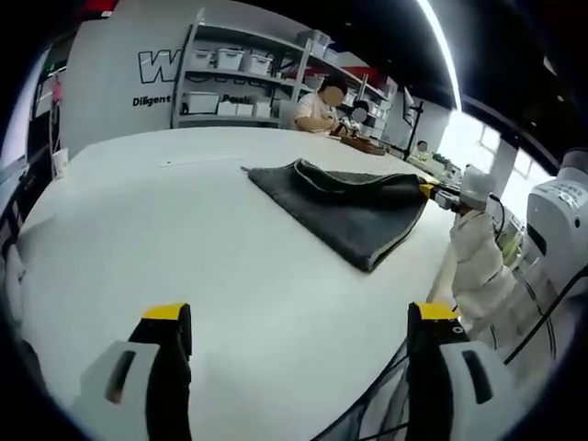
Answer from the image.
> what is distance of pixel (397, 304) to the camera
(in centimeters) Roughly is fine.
22
